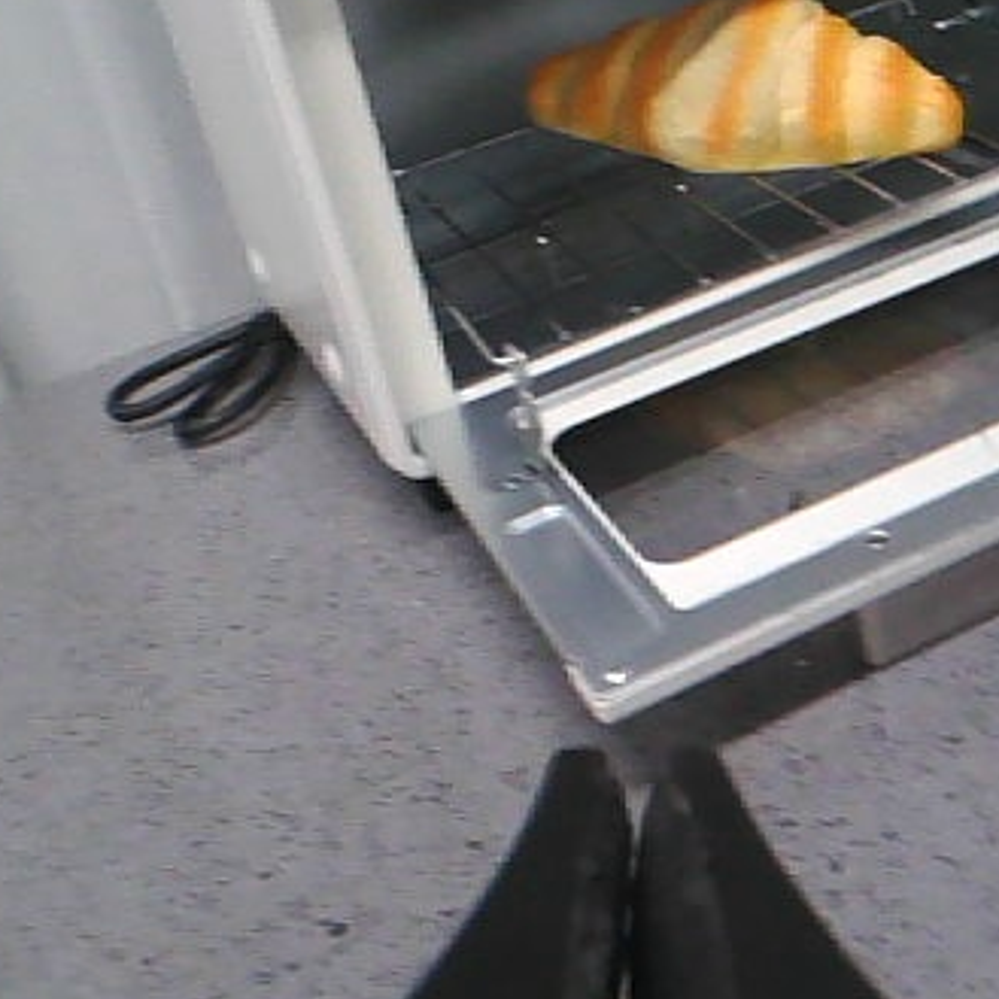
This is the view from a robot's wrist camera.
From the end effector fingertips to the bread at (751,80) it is 39.2 centimeters.
